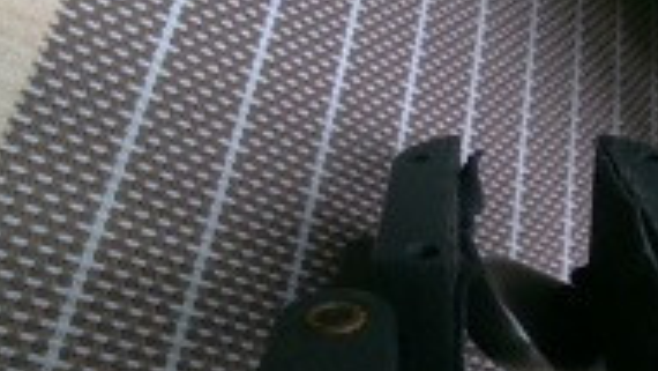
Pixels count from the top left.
camera-nearest of pixel <448, 126> and pixel <109, 369>: pixel <109, 369>
3D dist pixel <507, 1> to pixel <344, 50> (cm): 4.2
farther target (pixel <507, 1>, pixel <209, 362>): pixel <507, 1>
additional distance pixel <573, 32> beyond pixel <344, 50> (cm): 3.2
3D dist pixel <209, 362> to pixel <573, 32> (cm): 10.1
